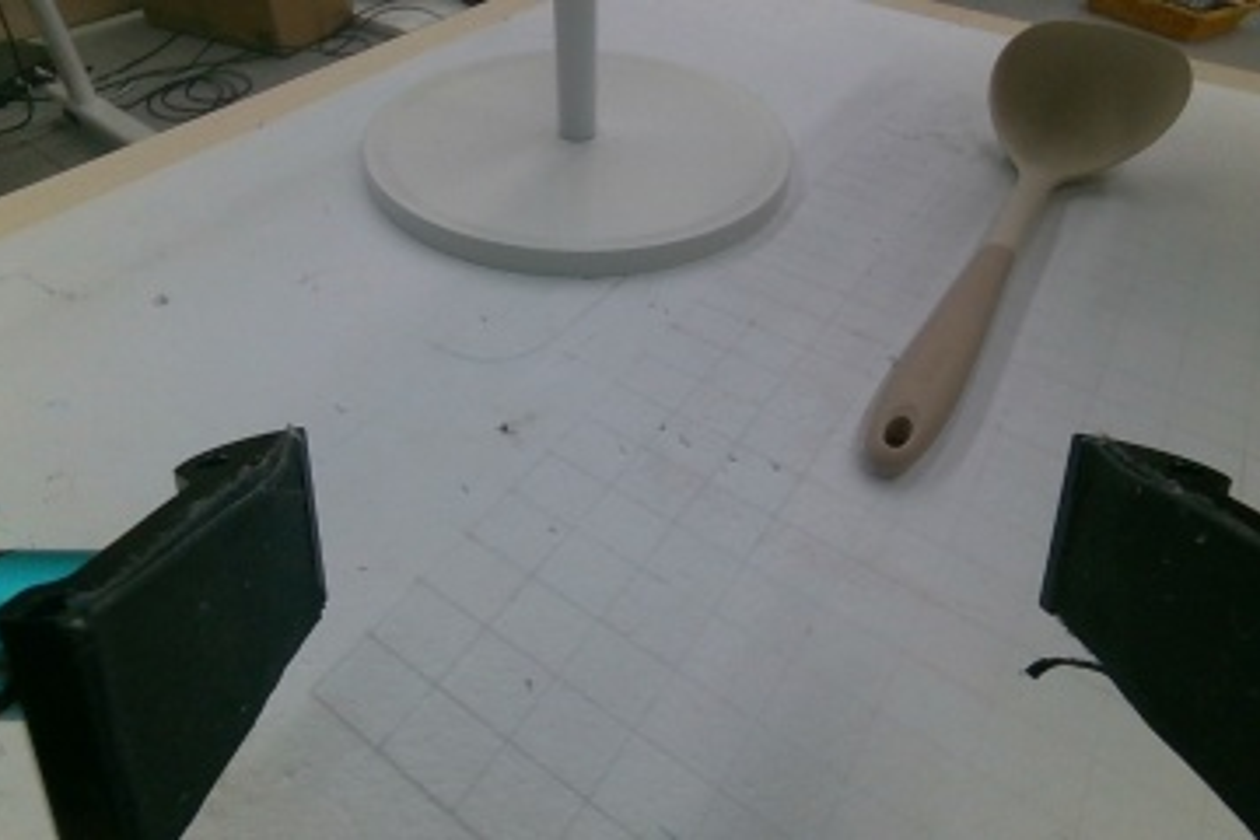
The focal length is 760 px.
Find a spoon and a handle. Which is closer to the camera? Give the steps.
Spoon: at (1093, 82), depth ≈ 37.8 cm
Handle: at (911, 407), depth ≈ 24.5 cm
Depths: 24.5 < 37.8
Closer to the camera: handle
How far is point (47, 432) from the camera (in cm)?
24.6
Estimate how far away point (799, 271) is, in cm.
32.0
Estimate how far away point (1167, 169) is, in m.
0.39
